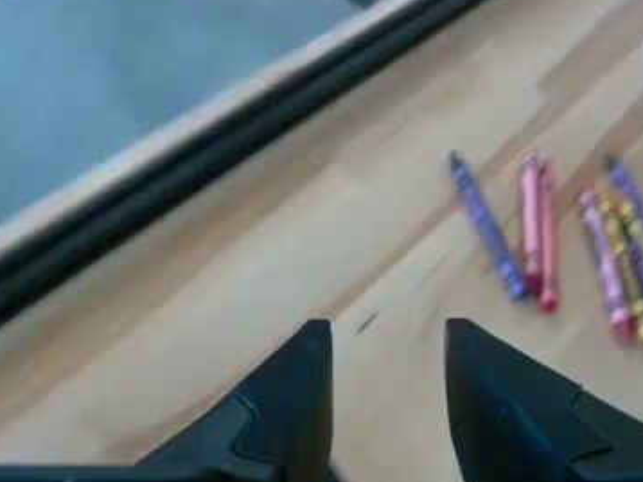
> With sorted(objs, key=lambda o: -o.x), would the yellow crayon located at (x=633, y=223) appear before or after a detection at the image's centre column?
before
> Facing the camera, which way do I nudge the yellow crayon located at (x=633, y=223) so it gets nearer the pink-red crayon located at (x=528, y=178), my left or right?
right
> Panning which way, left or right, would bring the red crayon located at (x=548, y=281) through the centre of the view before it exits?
right
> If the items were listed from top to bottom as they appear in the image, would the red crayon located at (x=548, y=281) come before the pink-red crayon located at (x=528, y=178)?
no
